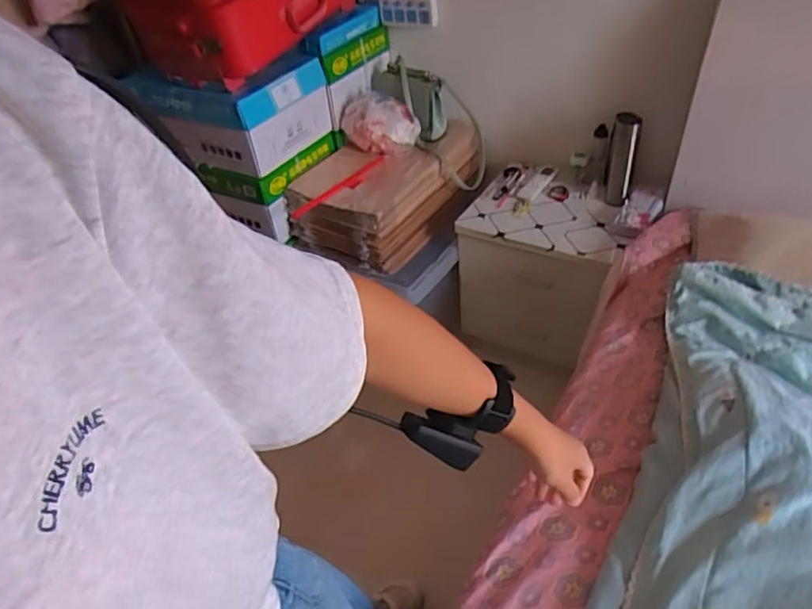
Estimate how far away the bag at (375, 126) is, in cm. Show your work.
Edge pixels: (340, 126), (420, 126)
Physical size ≈ 23.4 cm
Size in the image = 420 - 340 = 80 px
Focal length ≈ 580 px
Depth = focal length * physical size / size in the image = 580 * 23.4 / 80 = 169.7 cm
